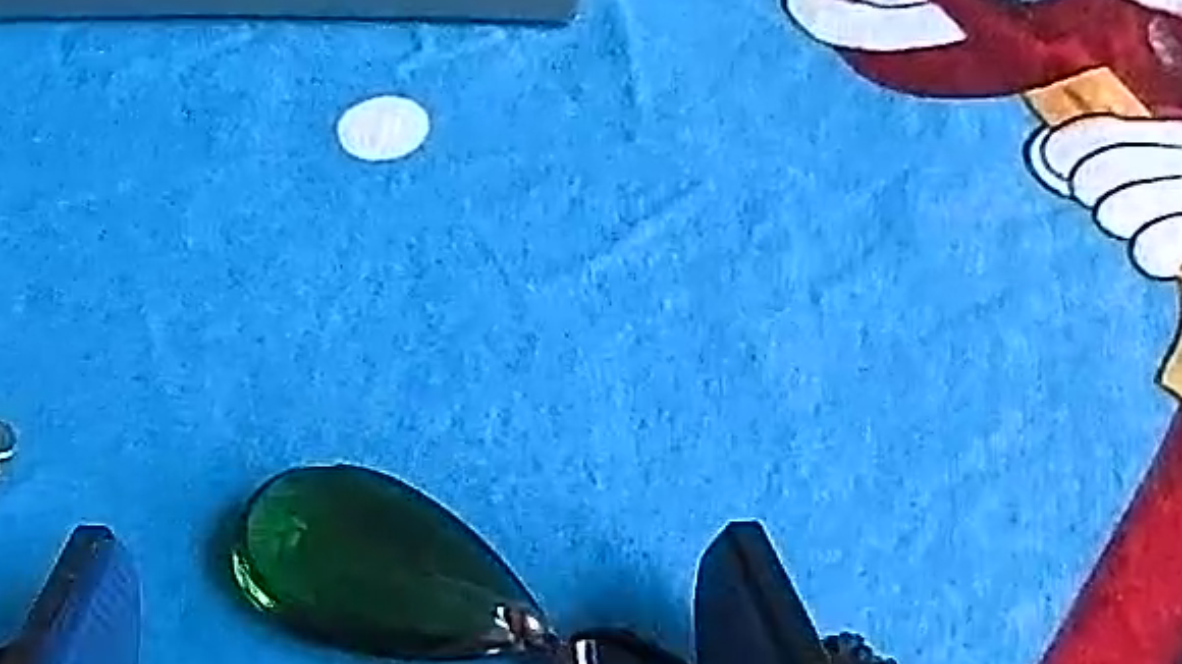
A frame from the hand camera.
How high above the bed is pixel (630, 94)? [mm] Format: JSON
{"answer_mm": 0}
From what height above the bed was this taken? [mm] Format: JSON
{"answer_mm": 127}
